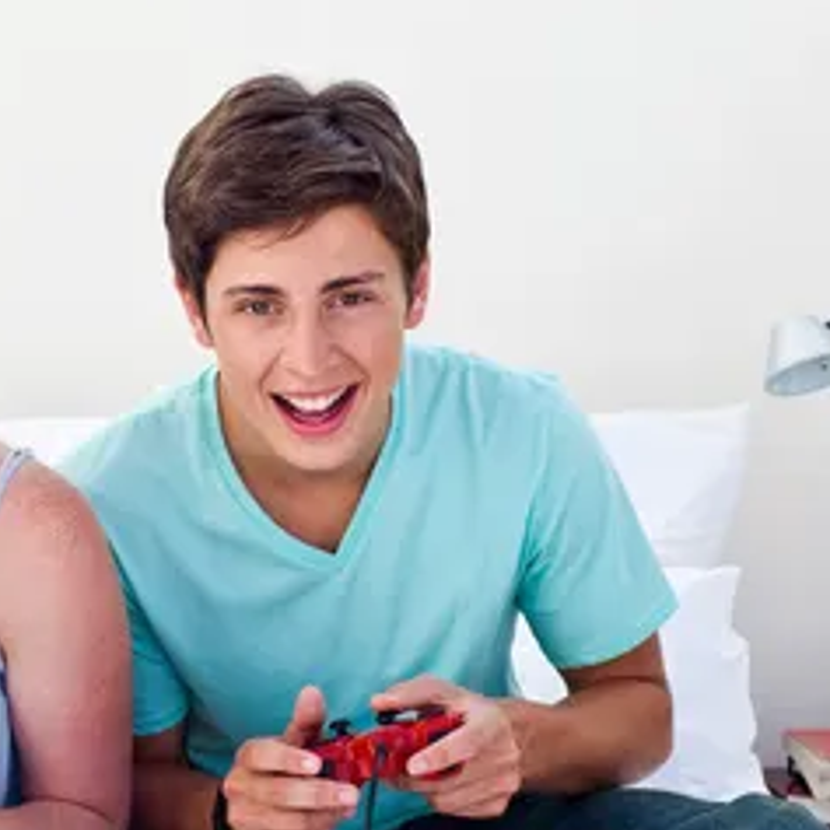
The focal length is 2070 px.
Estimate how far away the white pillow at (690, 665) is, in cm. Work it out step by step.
Endpoints: (514, 679), (750, 679)
Real span: about 21.3 cm
Span in the image = 750 - 514 = 236 px
Depth = focal length * real span / span in the image = 2070 * 21.3 / 236 = 186.8 cm
